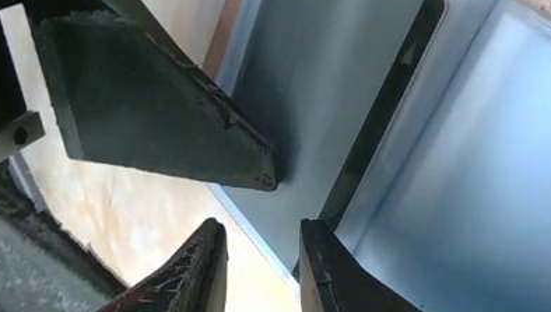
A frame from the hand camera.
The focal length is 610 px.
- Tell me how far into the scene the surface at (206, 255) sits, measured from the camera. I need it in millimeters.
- 117 mm.
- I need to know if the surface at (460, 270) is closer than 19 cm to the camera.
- Yes.
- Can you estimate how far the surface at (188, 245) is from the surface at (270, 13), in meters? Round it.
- 0.07 m.
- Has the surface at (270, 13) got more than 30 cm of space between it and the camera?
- No.
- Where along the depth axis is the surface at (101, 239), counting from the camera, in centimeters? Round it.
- 28 cm.
